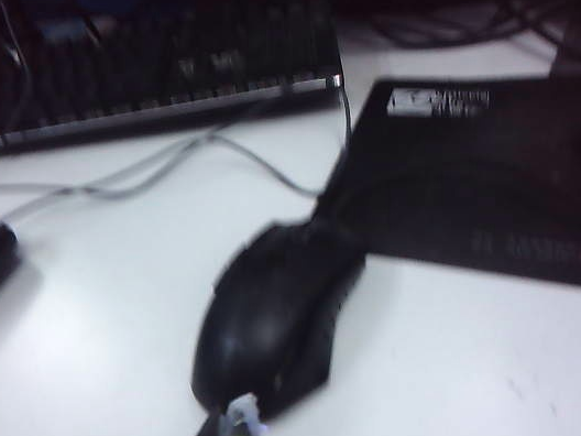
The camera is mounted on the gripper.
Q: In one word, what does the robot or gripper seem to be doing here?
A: Reaching
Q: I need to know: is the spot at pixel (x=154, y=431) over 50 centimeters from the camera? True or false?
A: false
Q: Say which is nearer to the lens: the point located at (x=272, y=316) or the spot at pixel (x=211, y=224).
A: the point located at (x=272, y=316)
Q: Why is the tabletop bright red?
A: The tabletop is actually white, not red.
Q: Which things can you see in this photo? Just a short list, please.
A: Mouse, keyboard, dark mat, cables, white table
